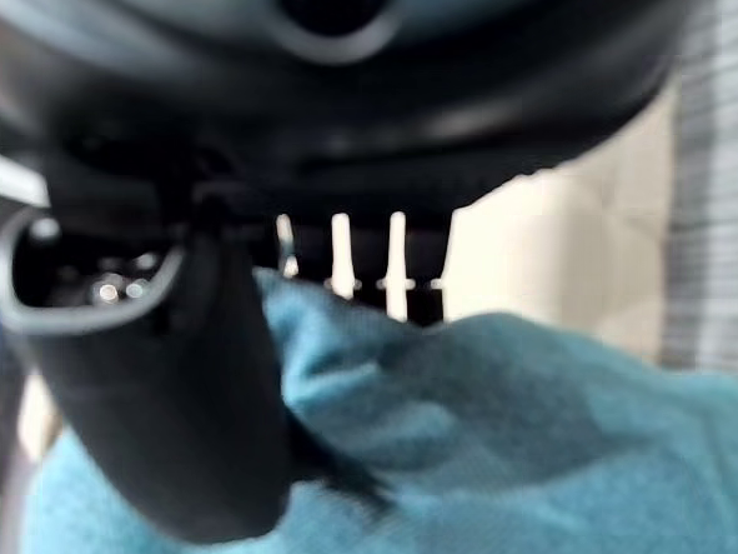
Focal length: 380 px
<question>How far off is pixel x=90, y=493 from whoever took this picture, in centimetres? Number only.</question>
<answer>10.5</answer>
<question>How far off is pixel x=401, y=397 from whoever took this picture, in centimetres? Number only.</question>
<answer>12.1</answer>
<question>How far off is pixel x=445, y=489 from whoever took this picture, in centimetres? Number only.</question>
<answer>10.9</answer>
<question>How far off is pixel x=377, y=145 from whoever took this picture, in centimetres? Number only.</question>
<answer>6.2</answer>
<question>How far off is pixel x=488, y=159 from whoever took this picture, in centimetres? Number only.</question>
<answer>6.6</answer>
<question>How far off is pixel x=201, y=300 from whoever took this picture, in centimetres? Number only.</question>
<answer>6.4</answer>
